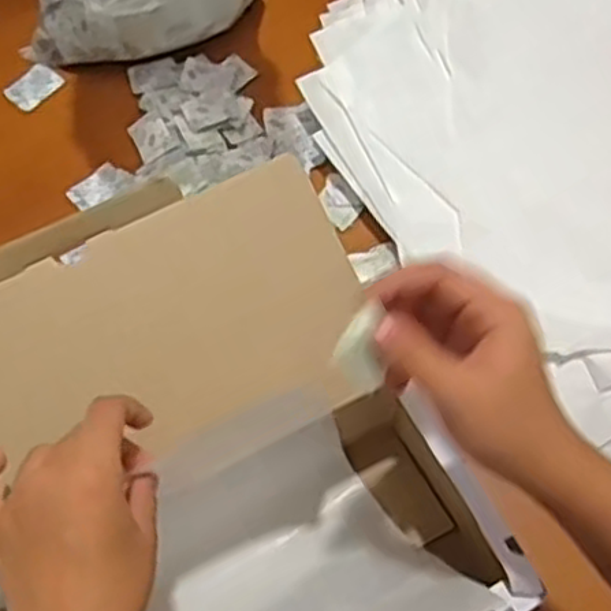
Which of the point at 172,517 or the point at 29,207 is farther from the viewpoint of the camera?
the point at 29,207

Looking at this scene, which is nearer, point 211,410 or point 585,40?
point 211,410

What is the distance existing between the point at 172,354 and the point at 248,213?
9.0cm

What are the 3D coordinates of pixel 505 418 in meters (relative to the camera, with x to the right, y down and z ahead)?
(0.090, 0.051, 0.384)

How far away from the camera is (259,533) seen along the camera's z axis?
0.557m

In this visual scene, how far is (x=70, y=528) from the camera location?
36.1cm

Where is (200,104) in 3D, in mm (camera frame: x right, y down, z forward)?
(-82, -155, 690)

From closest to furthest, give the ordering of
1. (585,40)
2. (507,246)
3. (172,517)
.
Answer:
(172,517), (507,246), (585,40)

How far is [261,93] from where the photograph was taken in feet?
2.331

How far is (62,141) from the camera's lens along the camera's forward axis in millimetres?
695

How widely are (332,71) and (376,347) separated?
334 mm

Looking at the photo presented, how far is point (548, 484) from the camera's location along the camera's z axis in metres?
0.379

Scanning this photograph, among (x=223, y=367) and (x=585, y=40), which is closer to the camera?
(x=223, y=367)

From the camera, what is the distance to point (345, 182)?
0.662 meters

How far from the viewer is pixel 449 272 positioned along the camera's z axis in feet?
1.282

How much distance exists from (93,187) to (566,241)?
0.353 m

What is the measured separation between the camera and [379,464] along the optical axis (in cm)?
56.8

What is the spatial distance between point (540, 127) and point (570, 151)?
28mm

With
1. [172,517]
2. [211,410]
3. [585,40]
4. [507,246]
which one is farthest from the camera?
[585,40]

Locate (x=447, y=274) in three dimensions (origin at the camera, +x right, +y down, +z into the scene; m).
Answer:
(0.064, -0.014, 0.391)

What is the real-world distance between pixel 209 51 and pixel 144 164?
11.3 centimetres

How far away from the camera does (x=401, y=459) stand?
566mm

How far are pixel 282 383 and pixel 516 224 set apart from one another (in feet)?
0.749
